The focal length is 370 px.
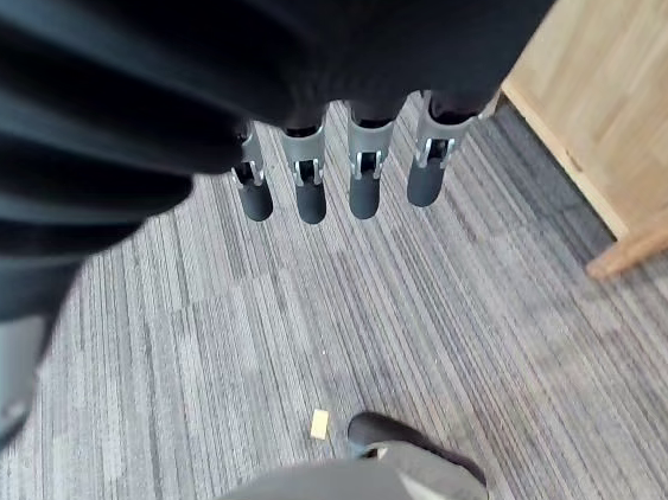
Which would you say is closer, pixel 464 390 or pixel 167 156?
pixel 167 156

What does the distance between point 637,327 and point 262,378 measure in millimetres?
571

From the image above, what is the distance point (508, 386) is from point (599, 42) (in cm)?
45.5

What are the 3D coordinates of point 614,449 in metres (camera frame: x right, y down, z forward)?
(0.375, 0.270, 0.534)

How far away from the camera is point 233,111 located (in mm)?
62

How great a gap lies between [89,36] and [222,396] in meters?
0.653

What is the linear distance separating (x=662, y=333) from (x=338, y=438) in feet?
1.618

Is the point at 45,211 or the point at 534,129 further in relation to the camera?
the point at 534,129

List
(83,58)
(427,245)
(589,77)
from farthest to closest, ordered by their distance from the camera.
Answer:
(427,245) → (589,77) → (83,58)

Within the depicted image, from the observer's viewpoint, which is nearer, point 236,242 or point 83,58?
point 83,58

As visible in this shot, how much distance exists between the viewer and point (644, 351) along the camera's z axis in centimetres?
57.6

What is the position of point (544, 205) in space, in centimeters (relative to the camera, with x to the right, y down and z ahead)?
(35.2, -7.5, 67.4)

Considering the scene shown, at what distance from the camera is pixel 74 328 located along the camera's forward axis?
678 millimetres

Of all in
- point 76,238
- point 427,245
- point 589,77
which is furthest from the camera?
point 427,245

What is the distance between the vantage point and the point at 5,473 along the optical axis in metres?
0.591

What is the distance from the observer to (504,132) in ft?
2.428

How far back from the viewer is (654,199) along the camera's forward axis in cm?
50.2

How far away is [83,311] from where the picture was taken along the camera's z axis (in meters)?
0.693

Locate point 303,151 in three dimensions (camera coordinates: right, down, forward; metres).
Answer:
(-0.011, -0.034, 0.130)

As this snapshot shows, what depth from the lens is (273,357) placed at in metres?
0.623

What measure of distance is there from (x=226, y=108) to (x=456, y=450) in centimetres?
60.7

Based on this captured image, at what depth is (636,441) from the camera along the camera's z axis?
0.535 metres

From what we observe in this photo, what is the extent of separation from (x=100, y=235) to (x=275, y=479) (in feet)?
0.585
